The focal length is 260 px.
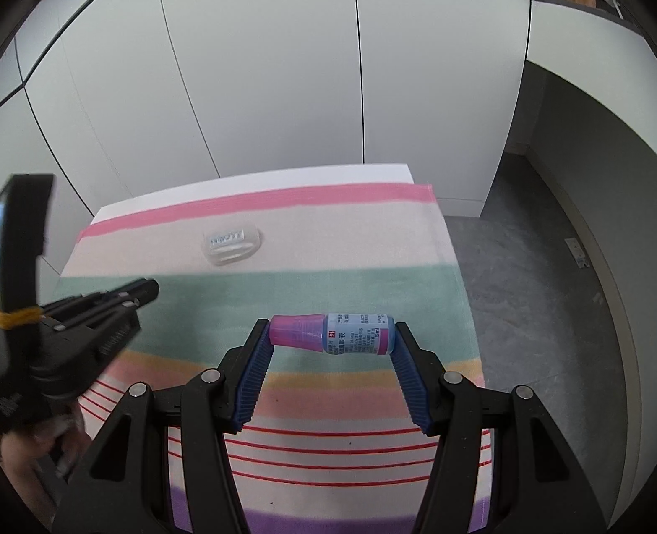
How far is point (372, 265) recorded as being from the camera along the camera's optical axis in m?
0.222

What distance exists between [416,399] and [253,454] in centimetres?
13.6

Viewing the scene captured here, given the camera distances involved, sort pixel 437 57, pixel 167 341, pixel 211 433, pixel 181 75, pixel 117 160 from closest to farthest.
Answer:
1. pixel 211 433
2. pixel 167 341
3. pixel 437 57
4. pixel 181 75
5. pixel 117 160

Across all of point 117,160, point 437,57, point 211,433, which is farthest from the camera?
point 117,160

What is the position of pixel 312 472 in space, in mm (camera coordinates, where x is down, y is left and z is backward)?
(136, 11, -132)

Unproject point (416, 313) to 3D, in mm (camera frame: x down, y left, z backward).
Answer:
(37, -69, -192)

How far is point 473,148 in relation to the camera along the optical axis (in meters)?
0.615

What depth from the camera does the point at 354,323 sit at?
11.9cm

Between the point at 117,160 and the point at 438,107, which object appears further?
the point at 117,160

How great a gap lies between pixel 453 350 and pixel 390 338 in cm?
9.2

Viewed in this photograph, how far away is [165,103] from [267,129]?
0.335 meters

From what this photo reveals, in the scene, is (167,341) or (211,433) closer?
(211,433)

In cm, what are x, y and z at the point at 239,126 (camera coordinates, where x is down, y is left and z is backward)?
(-39.0, 25.0, -61.7)

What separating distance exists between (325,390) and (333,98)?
63.3cm

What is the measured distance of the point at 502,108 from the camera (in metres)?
0.487

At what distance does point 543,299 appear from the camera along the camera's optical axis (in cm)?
61.7

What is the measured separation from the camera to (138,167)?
0.709m

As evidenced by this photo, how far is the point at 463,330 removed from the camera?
17.9 centimetres

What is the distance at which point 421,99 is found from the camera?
524 mm

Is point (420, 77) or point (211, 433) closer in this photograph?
point (211, 433)

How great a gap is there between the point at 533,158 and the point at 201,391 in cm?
163.6

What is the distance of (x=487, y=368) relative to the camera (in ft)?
1.786

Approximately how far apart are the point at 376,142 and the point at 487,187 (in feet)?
1.364
